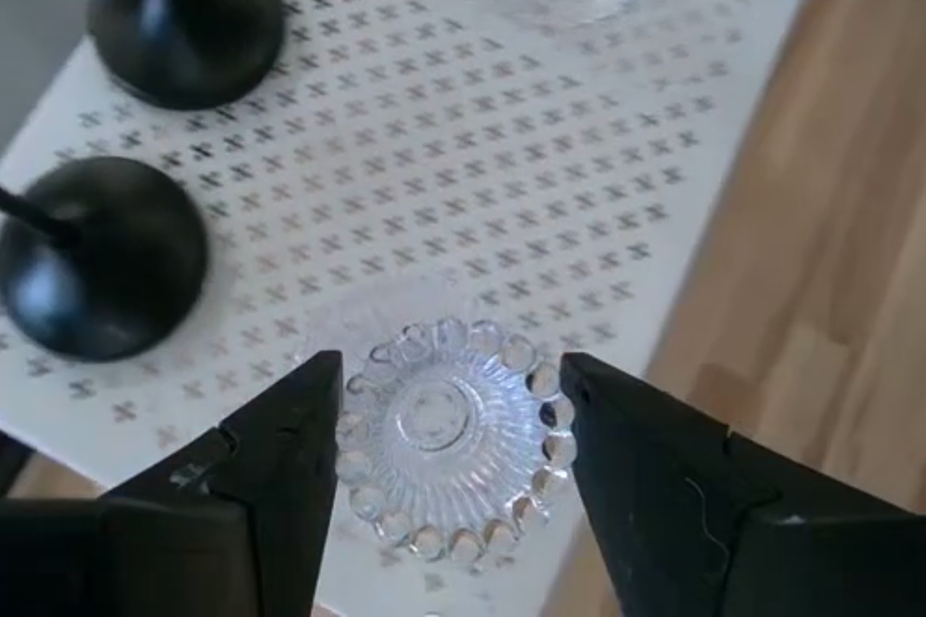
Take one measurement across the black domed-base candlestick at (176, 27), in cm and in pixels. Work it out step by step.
Physical size ≈ 6.3 cm
Edge pixels: (88, 27), (282, 27)
Size in the image = 282 - 88 = 194 px
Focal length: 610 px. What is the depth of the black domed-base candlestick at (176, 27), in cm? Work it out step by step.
Distance = focal length × physical size / size in the image = 610 × 6.3 / 194 = 19.8 cm
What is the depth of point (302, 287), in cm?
19.8
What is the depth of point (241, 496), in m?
0.06
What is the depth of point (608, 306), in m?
0.20
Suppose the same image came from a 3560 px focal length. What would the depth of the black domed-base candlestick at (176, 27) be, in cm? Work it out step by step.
Distance = focal length × physical size / size in the image = 3560 × 6.3 / 194 = 115.6 cm
